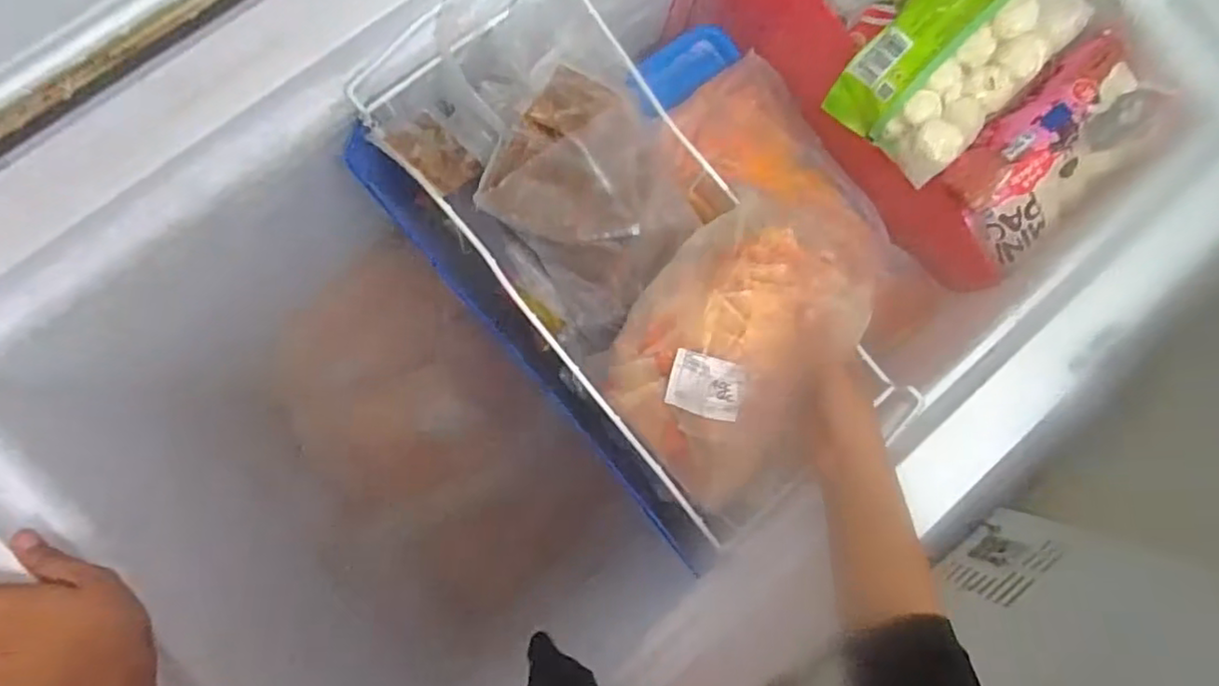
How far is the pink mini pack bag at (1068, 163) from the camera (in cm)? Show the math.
Endpoints: (975, 239), (1153, 85)
True size ≈ 22.6 cm
Size in the image = √((1153 − 975)² + (239 − 85)²) = 235 px
Focal length ≈ 650 px
Distance = focal length × true size / size in the image = 650 × 22.6 / 235 = 62.5 cm
